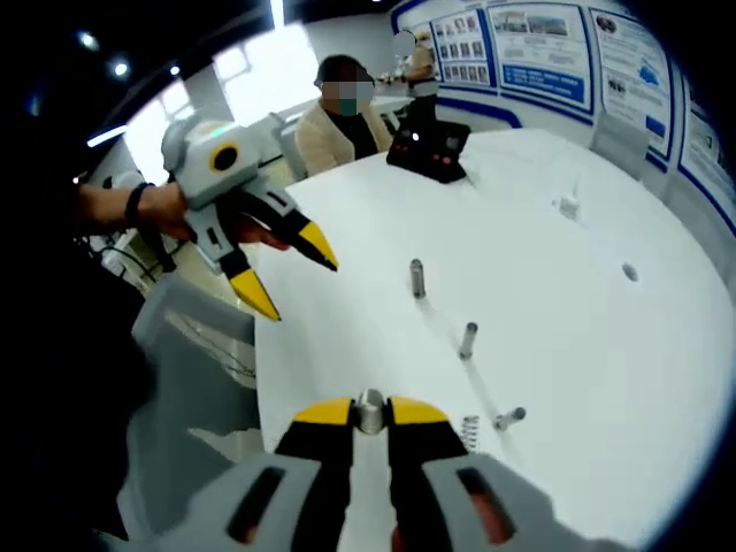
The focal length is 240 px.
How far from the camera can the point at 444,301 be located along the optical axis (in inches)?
11.33

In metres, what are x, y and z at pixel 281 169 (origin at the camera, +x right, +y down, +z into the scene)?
(-1.407, -1.778, 3.241)

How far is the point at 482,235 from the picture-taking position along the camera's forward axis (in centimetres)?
34.8

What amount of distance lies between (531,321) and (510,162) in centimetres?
48.0

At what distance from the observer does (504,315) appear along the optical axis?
0.255 meters

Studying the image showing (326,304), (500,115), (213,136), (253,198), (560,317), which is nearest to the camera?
(213,136)

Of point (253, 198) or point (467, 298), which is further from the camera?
point (467, 298)

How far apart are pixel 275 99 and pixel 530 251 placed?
171.39 inches

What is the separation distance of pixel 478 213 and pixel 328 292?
29.1cm

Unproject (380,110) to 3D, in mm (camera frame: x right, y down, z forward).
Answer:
(62, -1392, 1570)

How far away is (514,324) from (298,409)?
0.265 metres

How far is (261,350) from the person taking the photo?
0.977 ft

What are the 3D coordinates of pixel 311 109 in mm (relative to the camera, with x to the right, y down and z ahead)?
(-243, -694, 752)

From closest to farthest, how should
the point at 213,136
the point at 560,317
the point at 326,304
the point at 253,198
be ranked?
the point at 213,136, the point at 253,198, the point at 560,317, the point at 326,304

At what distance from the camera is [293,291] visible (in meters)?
0.358

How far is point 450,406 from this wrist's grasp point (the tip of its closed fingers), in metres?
0.124

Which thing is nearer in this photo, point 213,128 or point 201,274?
point 213,128

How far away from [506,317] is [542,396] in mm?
104

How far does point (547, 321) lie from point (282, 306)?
36.3 centimetres

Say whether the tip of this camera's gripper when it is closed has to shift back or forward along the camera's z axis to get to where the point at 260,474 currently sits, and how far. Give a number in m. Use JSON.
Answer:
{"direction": "back", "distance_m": 0.081}

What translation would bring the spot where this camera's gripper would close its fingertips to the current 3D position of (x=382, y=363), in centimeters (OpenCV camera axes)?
(0.7, 2.5, 12.8)

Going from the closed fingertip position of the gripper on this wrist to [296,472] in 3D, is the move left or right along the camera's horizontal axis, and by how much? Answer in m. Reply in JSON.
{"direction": "left", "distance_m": 0.024}

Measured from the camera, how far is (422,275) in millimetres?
272

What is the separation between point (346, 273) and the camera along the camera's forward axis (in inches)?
14.07

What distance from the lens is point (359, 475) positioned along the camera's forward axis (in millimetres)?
178

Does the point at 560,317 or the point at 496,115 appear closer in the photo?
the point at 560,317

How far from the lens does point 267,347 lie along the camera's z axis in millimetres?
299
